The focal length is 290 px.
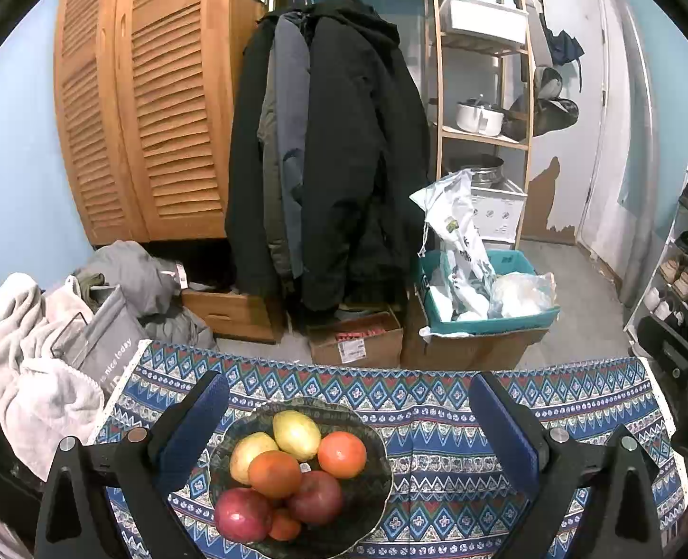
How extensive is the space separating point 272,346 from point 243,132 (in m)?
0.719

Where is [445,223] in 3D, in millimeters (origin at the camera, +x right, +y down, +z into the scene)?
(212, -118, 580)

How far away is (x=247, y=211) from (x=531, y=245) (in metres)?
1.714

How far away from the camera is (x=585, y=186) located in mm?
1345

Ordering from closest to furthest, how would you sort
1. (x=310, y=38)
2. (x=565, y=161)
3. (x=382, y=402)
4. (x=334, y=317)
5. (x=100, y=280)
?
(x=382, y=402), (x=310, y=38), (x=100, y=280), (x=334, y=317), (x=565, y=161)

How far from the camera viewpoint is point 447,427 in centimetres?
36.9

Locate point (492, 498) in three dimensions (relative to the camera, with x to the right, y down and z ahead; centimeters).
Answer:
(20.6, 30.2, 27.7)

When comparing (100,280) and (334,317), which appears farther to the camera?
(334,317)

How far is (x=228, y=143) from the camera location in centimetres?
60.4

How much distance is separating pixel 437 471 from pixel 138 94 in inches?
40.94

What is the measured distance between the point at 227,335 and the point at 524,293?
980 millimetres

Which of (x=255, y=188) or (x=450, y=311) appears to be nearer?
(x=255, y=188)

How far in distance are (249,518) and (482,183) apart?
0.981 metres

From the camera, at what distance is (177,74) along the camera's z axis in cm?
49.7

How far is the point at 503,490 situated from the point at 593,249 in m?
1.914

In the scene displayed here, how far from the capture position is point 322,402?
39.7cm

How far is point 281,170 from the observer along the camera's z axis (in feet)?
1.831

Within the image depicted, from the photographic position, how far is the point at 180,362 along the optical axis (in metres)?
0.482

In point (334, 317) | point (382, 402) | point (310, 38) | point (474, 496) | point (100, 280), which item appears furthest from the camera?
point (334, 317)

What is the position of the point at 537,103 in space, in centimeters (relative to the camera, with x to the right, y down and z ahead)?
(59.5, -55.2, 63.0)

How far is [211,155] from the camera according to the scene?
0.629 meters

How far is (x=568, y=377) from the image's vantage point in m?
0.403

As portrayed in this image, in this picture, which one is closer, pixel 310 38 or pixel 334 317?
pixel 310 38
